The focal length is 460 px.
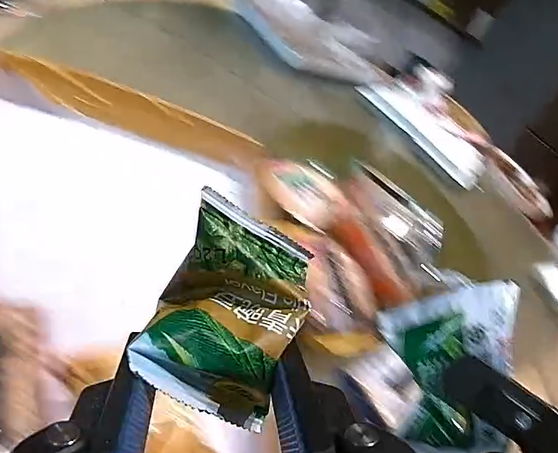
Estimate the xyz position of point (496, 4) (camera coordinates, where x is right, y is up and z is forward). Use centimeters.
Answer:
(104.2, 100.2, 180.9)

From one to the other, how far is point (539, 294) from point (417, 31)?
1540mm

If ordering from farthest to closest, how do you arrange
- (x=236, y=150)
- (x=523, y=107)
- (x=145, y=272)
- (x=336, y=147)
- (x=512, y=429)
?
(x=523, y=107) > (x=336, y=147) > (x=236, y=150) > (x=145, y=272) > (x=512, y=429)

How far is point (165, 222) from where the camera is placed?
1.028 ft

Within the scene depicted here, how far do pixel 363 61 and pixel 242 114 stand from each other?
36.2cm

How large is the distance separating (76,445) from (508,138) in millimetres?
1933

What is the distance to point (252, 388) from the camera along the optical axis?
10.5 centimetres

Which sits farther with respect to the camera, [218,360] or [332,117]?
[332,117]

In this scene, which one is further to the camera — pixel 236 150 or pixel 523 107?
pixel 523 107

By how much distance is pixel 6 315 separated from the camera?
0.19m

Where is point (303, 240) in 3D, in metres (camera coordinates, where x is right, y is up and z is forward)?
(0.018, -0.010, 0.343)

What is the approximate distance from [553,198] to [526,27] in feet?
2.68

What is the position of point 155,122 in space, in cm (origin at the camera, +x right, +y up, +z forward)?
(-9.5, 8.1, 34.8)

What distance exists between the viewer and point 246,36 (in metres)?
0.72

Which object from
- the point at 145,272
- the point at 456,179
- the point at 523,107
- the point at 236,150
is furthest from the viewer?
the point at 523,107

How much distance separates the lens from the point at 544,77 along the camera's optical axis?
1.58 meters

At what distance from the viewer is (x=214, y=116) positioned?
504 mm

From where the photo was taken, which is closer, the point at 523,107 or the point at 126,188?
the point at 126,188

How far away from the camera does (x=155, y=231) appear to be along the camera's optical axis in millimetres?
303

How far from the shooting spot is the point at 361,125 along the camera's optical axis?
685 mm

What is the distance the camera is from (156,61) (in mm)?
525

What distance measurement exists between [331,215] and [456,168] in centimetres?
43.5

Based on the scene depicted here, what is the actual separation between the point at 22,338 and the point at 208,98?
39.2 centimetres
